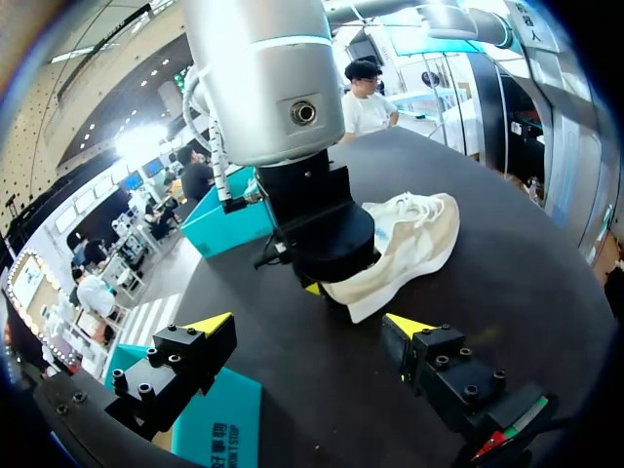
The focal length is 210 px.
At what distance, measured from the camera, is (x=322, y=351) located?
10.65 inches

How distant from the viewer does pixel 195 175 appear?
68.16 inches

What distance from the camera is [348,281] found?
254mm

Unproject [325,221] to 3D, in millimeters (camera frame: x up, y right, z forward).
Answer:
(13, 12, 159)

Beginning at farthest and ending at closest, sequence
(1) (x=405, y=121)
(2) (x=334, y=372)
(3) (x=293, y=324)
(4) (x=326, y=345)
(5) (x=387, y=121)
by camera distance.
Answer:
(1) (x=405, y=121), (5) (x=387, y=121), (3) (x=293, y=324), (4) (x=326, y=345), (2) (x=334, y=372)

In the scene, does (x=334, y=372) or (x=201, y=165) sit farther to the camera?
(x=201, y=165)

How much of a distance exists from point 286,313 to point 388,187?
1.347 feet

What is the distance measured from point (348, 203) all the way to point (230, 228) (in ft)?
1.569

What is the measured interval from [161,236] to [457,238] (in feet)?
18.388

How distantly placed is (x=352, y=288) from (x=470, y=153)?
7.146 feet

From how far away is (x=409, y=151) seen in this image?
646mm

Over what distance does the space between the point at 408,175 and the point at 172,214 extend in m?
5.373

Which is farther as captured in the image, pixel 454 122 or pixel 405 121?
pixel 405 121

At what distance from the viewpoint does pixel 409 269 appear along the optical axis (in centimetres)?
26.7

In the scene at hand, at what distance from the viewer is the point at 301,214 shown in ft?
0.525

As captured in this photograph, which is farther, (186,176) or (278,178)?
(186,176)

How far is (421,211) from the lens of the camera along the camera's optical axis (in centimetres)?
27.0

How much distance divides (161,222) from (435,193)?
544.6 cm

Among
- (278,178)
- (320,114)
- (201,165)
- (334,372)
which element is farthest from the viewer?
(201,165)

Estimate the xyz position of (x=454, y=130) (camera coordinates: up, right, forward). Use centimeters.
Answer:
(105.4, 140.4, 142.3)

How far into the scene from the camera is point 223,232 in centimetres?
57.7

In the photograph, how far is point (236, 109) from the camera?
0.303ft

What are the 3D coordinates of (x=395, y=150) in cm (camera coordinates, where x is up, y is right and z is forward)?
(33.9, 32.8, 69.2)
